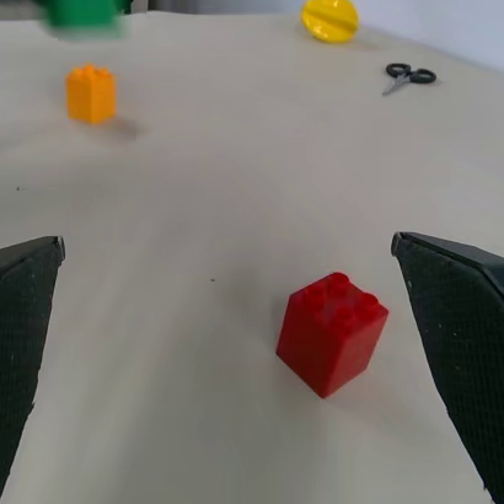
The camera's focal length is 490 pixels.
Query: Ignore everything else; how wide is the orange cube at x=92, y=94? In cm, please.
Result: Around 4.1 cm, I'd say.
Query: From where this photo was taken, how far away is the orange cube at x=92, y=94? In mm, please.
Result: The depth is 399 mm.
